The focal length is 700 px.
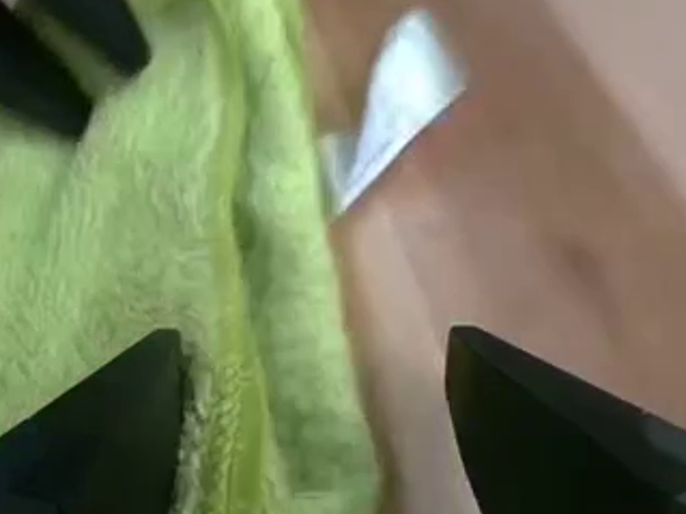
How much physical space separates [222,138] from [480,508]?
7.4 centimetres

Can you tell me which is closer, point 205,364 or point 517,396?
point 517,396

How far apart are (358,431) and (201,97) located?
68 millimetres

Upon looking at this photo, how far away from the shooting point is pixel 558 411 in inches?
3.12

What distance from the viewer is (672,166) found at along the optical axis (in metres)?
0.118

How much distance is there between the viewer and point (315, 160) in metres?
0.131

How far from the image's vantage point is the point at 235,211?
128mm

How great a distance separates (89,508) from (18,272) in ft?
0.288

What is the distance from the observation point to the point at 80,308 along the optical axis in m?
0.126

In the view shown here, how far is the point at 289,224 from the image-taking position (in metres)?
0.125

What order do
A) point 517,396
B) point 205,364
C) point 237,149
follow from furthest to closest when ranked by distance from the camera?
1. point 237,149
2. point 205,364
3. point 517,396

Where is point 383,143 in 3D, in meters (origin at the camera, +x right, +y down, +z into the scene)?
(0.007, -0.022, 0.136)

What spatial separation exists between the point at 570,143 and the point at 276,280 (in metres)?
0.056

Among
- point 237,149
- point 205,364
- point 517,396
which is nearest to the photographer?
point 517,396

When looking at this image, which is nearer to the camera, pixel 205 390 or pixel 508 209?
pixel 205 390

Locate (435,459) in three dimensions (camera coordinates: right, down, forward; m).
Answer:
(0.014, 0.031, 0.112)

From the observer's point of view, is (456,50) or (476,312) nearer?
(476,312)

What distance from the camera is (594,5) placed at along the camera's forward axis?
0.134 meters

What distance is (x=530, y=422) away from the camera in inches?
3.29

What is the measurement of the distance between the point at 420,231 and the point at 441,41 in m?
0.041

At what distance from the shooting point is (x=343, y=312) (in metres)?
0.121

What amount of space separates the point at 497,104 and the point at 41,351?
0.097 meters

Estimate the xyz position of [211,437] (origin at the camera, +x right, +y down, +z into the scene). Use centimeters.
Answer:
(-1.9, 2.6, 10.0)
